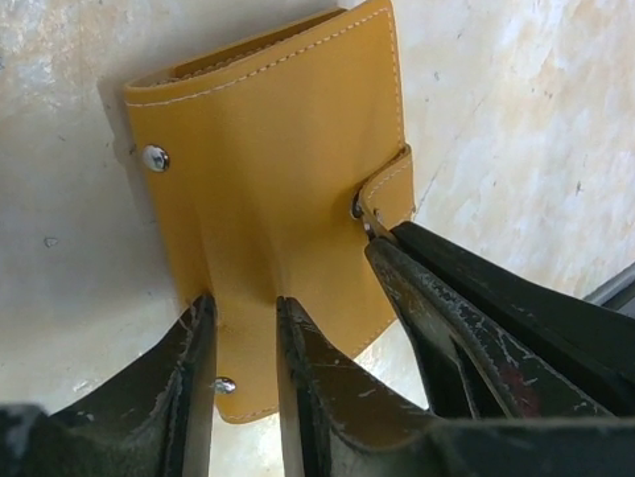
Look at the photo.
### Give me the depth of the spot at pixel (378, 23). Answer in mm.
I'd say 152 mm.

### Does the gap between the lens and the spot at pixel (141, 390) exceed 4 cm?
Yes.

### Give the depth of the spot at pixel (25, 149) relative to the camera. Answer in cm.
11.1 cm.

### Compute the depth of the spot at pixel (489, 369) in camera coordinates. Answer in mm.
It's about 116 mm away.

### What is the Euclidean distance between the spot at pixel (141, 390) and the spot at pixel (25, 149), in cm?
Approximately 6.1 cm.

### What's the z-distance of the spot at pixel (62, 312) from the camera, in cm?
It's roughly 12.8 cm from the lens.

